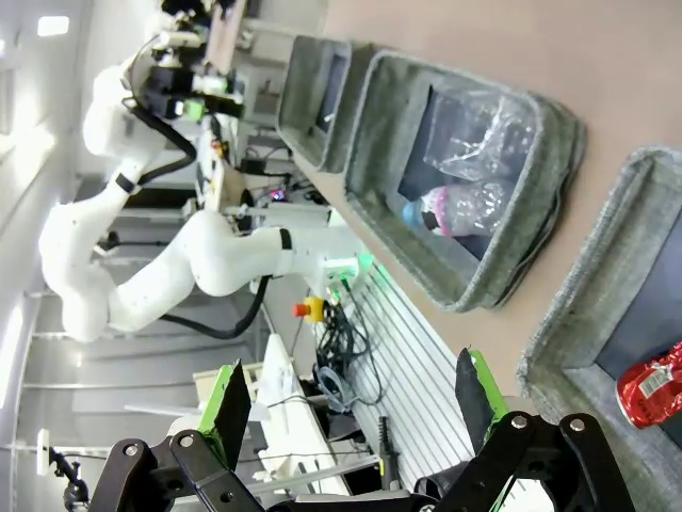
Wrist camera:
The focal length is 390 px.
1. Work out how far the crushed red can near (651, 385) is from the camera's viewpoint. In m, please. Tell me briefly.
0.21 m from the camera.
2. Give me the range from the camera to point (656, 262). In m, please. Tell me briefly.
0.24 m, roughly.
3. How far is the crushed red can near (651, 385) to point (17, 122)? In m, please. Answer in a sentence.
I get 3.95 m.
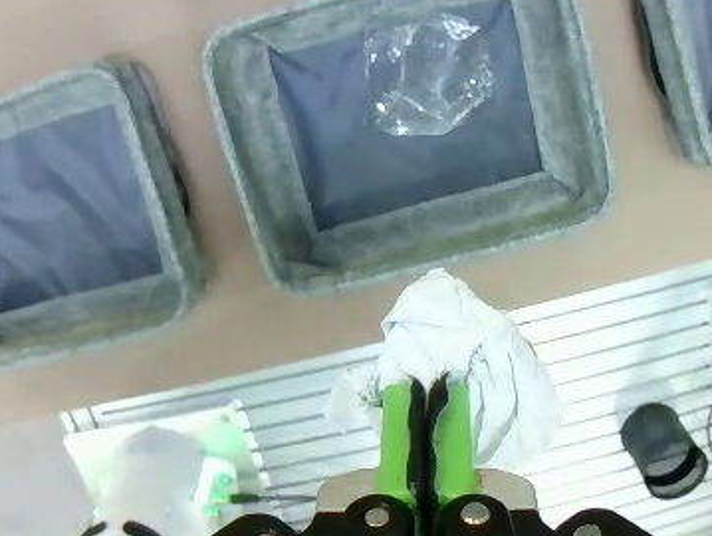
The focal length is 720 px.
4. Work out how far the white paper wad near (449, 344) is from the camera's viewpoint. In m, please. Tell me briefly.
0.15 m from the camera.
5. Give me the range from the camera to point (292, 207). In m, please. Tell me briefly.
0.62 m, roughly.
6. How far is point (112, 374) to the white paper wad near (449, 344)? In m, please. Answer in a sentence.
I get 0.60 m.
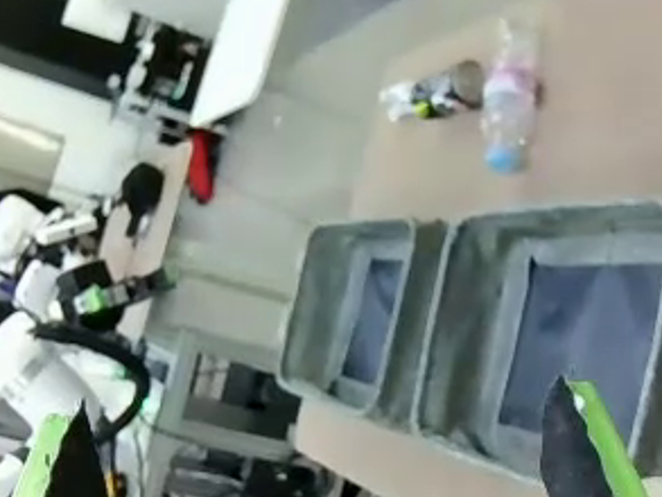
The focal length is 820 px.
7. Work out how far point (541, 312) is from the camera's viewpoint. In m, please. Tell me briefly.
0.76 m from the camera.
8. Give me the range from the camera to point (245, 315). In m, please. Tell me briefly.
3.89 m, roughly.
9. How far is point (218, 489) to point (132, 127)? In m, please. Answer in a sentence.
I get 3.76 m.
